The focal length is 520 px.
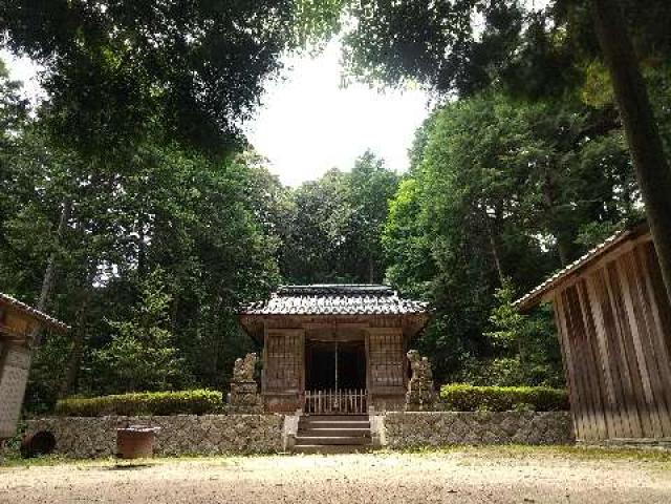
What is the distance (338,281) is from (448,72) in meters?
29.2

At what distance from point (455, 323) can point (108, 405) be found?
52.4 ft

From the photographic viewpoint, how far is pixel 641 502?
4.57 m

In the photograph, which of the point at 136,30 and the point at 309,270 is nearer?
the point at 136,30

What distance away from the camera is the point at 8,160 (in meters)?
19.0

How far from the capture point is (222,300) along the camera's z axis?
26.3 metres

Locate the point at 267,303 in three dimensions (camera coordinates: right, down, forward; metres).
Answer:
(-2.58, 1.98, 19.95)

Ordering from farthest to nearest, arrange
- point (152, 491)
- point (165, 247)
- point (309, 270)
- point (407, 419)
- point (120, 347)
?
point (309, 270)
point (165, 247)
point (120, 347)
point (407, 419)
point (152, 491)

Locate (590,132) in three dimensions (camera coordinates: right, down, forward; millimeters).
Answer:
(10769, -5020, 22094)

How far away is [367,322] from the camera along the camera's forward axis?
62.5ft

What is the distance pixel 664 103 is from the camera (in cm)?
1312

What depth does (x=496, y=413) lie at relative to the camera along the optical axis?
14656 mm

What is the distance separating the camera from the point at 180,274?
2361cm

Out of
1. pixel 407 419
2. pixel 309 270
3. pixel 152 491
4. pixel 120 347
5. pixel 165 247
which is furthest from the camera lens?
pixel 309 270

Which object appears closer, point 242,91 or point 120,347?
point 242,91

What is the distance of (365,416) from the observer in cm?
1608

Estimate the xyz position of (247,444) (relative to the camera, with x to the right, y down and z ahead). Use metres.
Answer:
(-2.35, 5.16, 14.05)

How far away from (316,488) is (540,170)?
58.9 feet

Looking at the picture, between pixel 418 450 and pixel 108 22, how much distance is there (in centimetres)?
1078

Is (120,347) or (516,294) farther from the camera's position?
(516,294)

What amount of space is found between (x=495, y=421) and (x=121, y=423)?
34.9 ft

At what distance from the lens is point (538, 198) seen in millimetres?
20297

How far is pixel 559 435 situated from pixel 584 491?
1028cm
